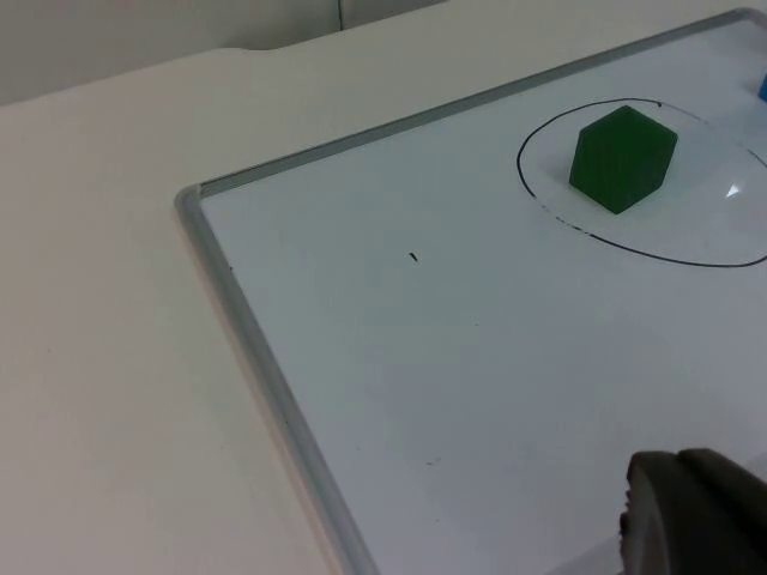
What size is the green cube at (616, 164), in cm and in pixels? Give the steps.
Actual span: about 6.8 cm
Endpoints: (596, 200), (644, 116)
Apparent span = sqrt((644 - 596)^2 + (200 - 116)^2) = 97 px
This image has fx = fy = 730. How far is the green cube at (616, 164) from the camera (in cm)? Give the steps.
Depth = focal length * actual span / apparent span = 730 * 6.8 / 97 = 51.2 cm
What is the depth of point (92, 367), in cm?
47.1
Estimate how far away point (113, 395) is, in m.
0.456
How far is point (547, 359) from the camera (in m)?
0.465
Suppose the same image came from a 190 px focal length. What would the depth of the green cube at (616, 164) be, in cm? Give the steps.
Depth = focal length * actual span / apparent span = 190 * 6.8 / 97 = 13.3 cm
